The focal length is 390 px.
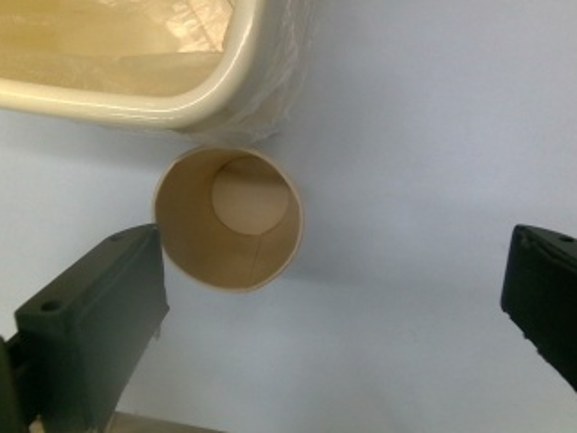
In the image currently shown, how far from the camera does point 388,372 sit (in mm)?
288

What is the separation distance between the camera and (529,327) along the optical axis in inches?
3.48

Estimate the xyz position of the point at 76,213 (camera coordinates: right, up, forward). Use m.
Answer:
(-0.147, 0.002, 0.275)

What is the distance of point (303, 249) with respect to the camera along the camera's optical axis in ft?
0.893

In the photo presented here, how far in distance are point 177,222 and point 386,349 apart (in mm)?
176

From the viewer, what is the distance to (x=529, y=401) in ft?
0.944

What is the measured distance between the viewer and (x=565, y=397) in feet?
0.937

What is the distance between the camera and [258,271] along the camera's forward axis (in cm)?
20.9

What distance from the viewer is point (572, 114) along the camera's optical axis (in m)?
0.246

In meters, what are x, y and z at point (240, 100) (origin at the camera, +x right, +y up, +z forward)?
(-0.014, 0.035, 0.117)

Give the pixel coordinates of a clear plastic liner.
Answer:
(78, 36)

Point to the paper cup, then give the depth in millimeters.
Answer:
[228,219], 268 millimeters

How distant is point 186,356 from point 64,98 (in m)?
0.226

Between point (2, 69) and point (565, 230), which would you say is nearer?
point (2, 69)

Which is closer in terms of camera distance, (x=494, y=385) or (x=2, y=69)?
(x=2, y=69)

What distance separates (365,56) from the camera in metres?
0.247

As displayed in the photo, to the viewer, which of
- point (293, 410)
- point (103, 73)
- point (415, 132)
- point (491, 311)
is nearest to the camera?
point (103, 73)

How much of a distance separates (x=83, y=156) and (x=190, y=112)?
193mm

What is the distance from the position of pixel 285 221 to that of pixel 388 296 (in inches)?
3.60
